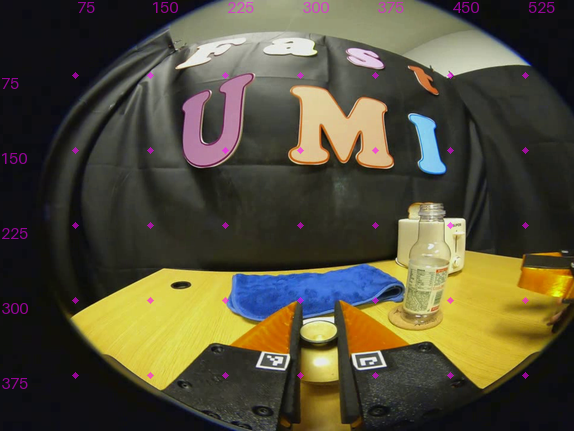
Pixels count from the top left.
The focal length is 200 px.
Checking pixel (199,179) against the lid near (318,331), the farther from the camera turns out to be pixel (199,179).
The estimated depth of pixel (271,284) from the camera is 350 mm.
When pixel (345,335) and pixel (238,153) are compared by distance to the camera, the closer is pixel (345,335).
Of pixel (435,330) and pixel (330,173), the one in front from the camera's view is pixel (435,330).
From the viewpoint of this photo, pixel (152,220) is 492 mm away.
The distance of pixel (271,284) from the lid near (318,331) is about 265 mm.
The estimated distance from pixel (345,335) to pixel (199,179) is 547 mm.
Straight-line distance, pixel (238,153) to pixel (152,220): 357 mm.
